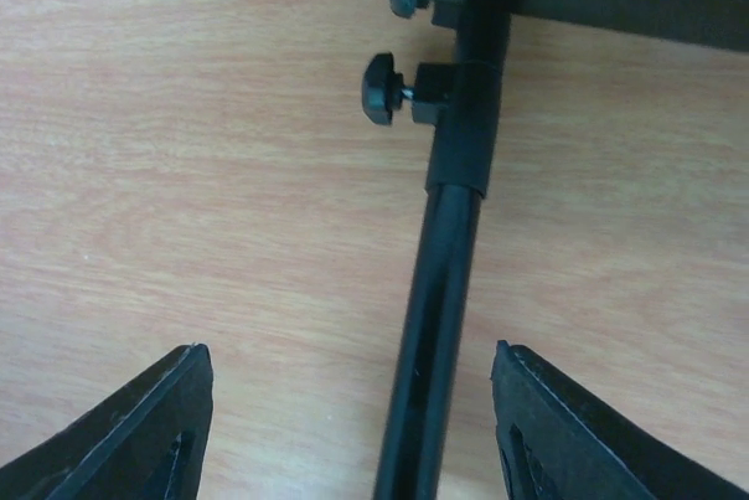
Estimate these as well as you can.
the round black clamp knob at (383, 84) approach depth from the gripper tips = 9.9cm
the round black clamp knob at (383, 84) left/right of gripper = right
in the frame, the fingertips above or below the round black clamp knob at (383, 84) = below
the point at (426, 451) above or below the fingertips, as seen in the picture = below
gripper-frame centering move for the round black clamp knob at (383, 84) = right by 1.1cm, up by 3.4cm
